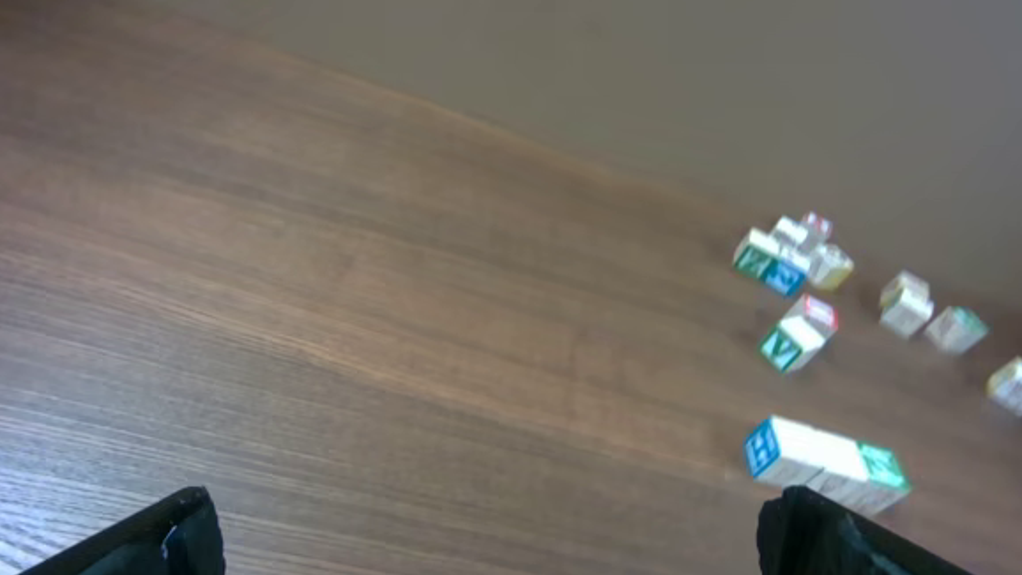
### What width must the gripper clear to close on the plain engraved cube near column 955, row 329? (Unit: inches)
1.8 in

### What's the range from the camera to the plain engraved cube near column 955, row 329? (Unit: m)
0.554 m

